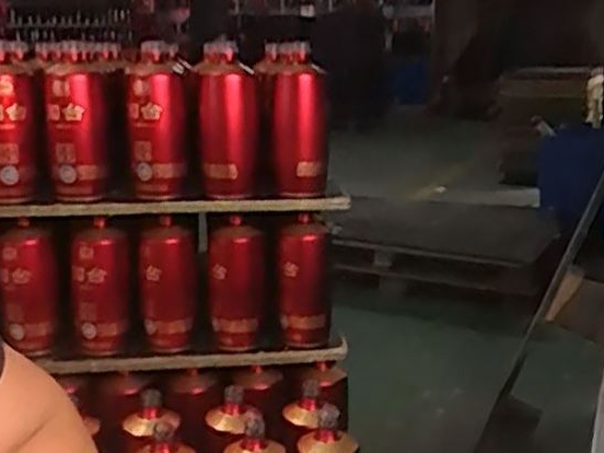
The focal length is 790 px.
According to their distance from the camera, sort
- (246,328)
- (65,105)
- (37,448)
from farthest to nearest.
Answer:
(246,328), (65,105), (37,448)

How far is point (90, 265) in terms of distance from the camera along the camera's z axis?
1.118m

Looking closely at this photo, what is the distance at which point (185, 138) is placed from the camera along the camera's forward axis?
3.688ft

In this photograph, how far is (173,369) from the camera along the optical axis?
1170mm

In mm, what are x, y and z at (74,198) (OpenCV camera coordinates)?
(-310, -38, 1078)

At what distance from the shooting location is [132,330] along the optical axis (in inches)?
44.63

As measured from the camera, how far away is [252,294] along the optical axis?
1.201 meters

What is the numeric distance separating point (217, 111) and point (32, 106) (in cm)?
25.0

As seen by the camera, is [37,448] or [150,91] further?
[150,91]

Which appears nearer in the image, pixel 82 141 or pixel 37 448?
pixel 37 448

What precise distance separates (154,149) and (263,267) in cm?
23.9

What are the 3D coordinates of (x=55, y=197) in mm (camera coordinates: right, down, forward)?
(-334, -39, 1070)

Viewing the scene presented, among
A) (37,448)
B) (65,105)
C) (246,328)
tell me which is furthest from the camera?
(246,328)

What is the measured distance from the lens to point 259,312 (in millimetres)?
1208

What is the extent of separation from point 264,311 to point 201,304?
0.315ft

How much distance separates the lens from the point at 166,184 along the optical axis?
108.7 centimetres

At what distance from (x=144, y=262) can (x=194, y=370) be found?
181 millimetres

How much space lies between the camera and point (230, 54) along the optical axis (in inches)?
43.83

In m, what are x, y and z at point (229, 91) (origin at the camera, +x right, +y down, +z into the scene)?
(-0.101, -0.187, 1.091)

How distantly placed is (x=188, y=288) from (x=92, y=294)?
0.140 meters

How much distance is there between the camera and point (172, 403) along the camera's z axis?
3.701 ft

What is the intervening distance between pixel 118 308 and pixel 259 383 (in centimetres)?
23.5
